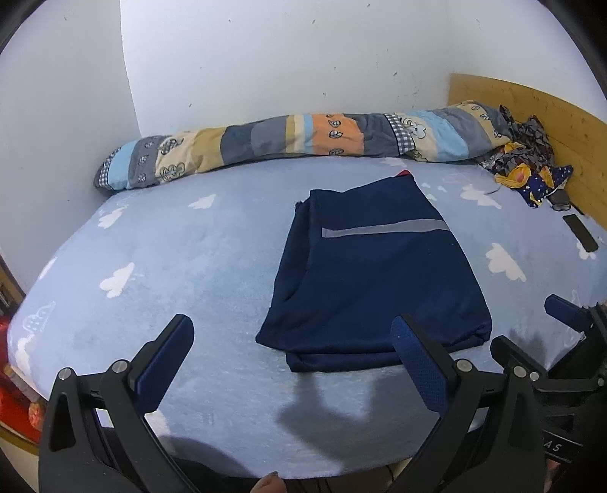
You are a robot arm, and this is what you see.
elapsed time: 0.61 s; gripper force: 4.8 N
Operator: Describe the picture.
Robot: Black gripper jaws frame a bed with a blue cloud-patterned sheet, on which lie a folded navy cloth item with a grey stripe, a long patchwork roll along the wall and a dark crumpled pile by a wooden headboard.
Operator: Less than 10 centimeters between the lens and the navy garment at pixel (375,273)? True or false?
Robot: false
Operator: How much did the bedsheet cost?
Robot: I can't tell the bedsheet's price from the photo.
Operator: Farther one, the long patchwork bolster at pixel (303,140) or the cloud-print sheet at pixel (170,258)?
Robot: the long patchwork bolster
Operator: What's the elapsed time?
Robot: The elapsed time is 0.61 s.
